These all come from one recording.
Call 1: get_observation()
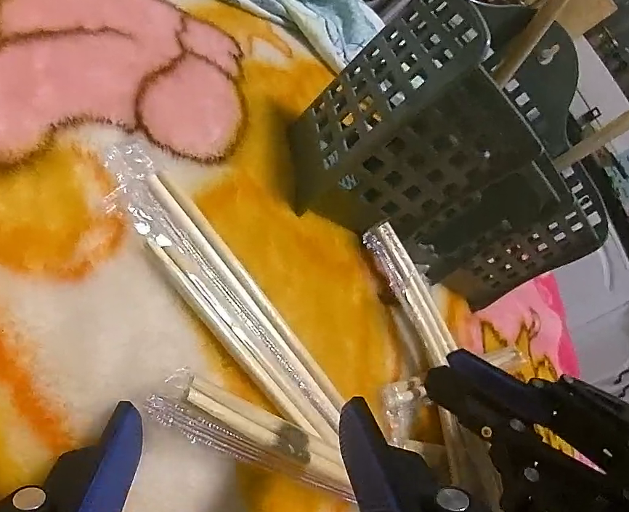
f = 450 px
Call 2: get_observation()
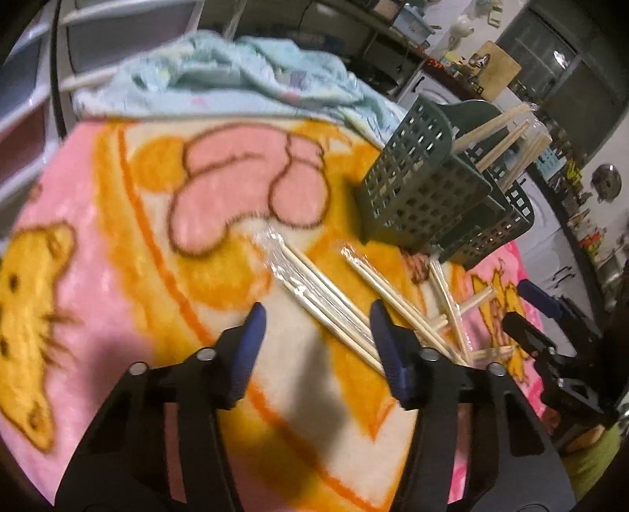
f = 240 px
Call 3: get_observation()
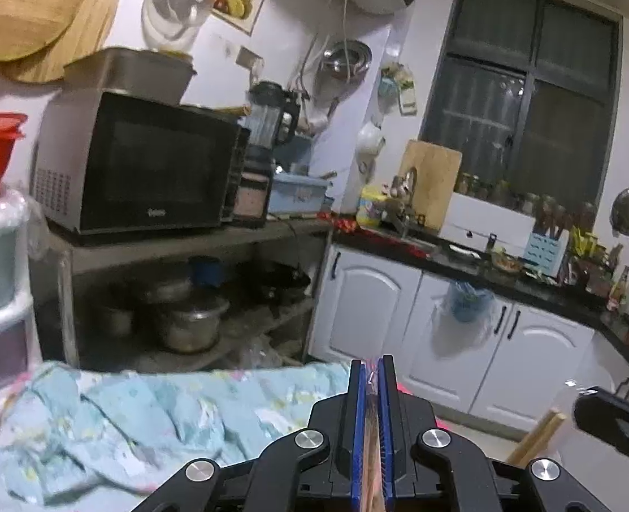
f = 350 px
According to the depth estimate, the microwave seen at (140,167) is 60.4 centimetres from the camera.
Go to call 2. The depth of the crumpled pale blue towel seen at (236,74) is 23.0 centimetres.
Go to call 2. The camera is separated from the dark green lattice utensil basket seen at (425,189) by 15.9 centimetres.
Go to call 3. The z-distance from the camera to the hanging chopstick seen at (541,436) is 11.2 centimetres.
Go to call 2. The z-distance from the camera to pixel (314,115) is 28.2 centimetres.
